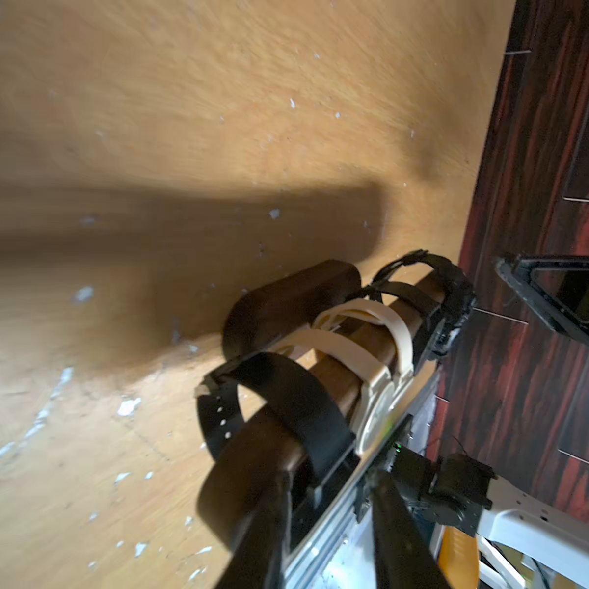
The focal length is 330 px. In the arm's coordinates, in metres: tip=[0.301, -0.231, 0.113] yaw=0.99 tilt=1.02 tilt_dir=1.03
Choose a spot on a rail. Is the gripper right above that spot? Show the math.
Rail: pixel (332, 541)
Going straight down, the gripper lands at: (274, 454)
Offset right in the image: about 0.170 m
Offset up in the image: about -0.352 m
Image right, in the arm's axes = (cos(yaw), sin(yaw)) = (cos(0.99), sin(0.99)) = (0.549, 0.836)
Image up, in the arm's axes = (-sin(yaw), cos(yaw)) = (-0.836, 0.549)
Move = offset right * image right + offset up * image up = 0.170 * (0.549, 0.836) + (-0.352) * (-0.836, 0.549) = (0.388, -0.051) m
Target = tip + move = (0.301, -0.231) + (0.388, -0.051) = (0.689, -0.282) m
Distance to move = sqrt(0.388^2 + (-0.051)^2) = 0.391 m
Lined up (within 0.02 m)? 0.391 >= 0.02, so no
